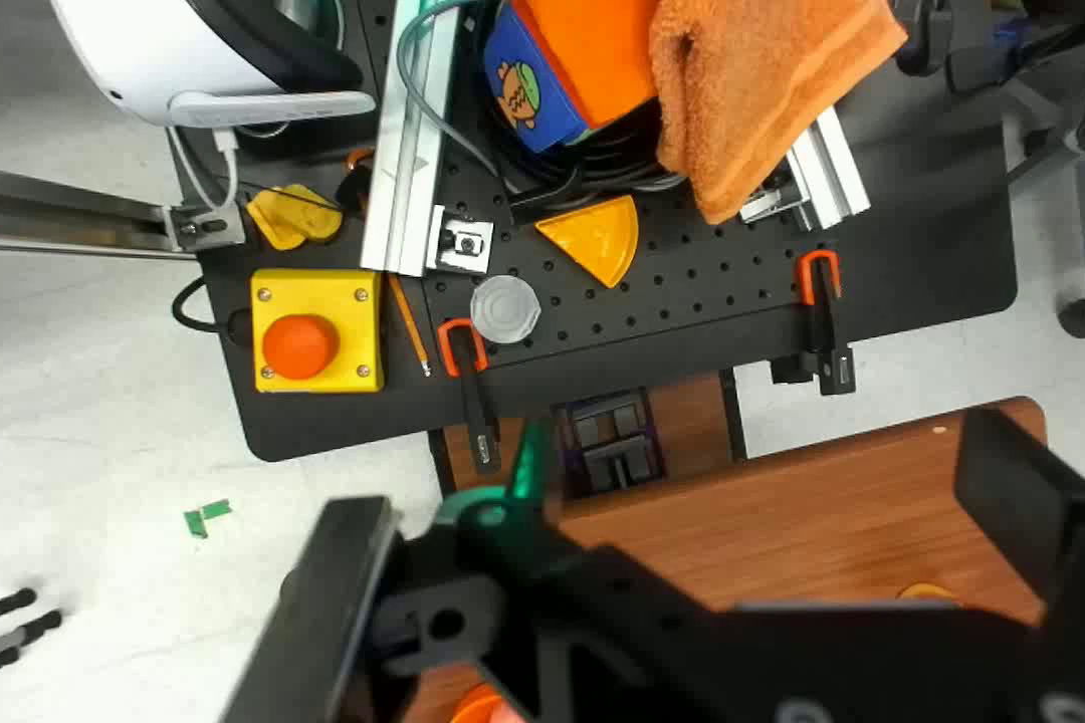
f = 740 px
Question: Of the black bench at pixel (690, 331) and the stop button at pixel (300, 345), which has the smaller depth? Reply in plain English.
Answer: The stop button, it seems.

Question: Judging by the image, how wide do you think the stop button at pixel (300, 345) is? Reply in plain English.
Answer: About 3.0 inches across.

